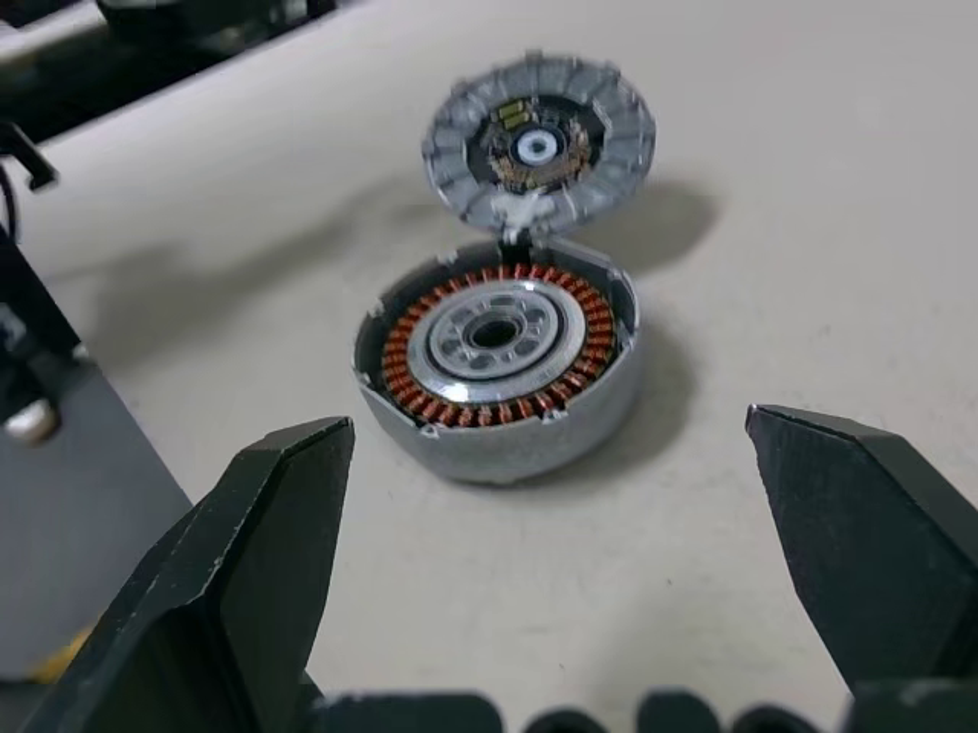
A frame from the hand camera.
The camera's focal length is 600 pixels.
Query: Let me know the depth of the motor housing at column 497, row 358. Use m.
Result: Estimated at 0.186 m.
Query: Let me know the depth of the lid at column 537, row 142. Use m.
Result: Estimated at 0.240 m.
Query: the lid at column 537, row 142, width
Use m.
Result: Best guess: 0.090 m.
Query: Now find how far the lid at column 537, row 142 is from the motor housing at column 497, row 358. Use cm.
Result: I'd say 10.4 cm.
